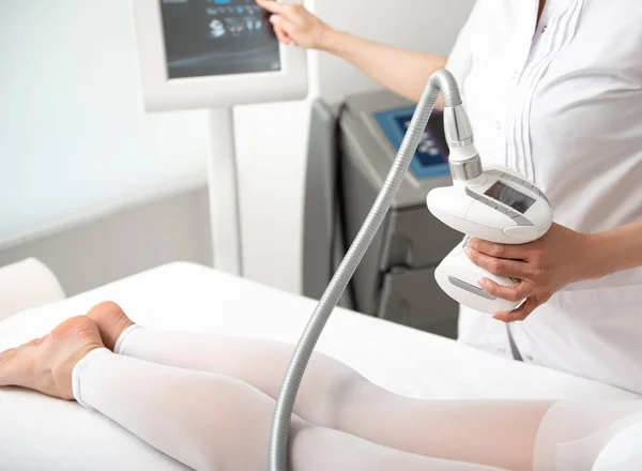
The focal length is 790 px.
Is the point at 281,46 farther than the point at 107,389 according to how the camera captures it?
Yes

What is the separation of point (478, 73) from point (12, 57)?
1.25 m

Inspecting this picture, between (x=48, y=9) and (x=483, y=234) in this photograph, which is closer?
(x=483, y=234)

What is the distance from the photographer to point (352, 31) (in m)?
2.09

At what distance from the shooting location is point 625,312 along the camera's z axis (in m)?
1.14

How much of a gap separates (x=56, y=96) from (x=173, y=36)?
2.26ft

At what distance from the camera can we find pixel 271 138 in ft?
7.53

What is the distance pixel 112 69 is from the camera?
214cm

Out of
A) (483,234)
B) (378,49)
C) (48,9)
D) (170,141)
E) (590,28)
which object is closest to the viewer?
(483,234)

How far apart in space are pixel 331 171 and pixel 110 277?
2.59ft

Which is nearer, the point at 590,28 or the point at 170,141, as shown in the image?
the point at 590,28

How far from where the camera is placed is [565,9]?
1.10 meters

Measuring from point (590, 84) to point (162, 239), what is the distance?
166cm

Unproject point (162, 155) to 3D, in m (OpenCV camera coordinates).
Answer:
(-0.47, -0.23, 2.33)

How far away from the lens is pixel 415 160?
189 cm

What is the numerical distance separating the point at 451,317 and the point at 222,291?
25.4 inches

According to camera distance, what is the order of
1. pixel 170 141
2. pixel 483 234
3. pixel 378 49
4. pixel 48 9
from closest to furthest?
1. pixel 483 234
2. pixel 378 49
3. pixel 48 9
4. pixel 170 141

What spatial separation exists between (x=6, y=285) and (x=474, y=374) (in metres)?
0.93

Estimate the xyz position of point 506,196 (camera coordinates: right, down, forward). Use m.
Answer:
(0.20, -0.04, 0.86)

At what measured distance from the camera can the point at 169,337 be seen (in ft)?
4.14

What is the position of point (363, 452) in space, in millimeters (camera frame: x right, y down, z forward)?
(51, 260, 949)

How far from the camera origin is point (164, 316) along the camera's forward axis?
1505mm

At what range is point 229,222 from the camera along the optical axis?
70.2 inches
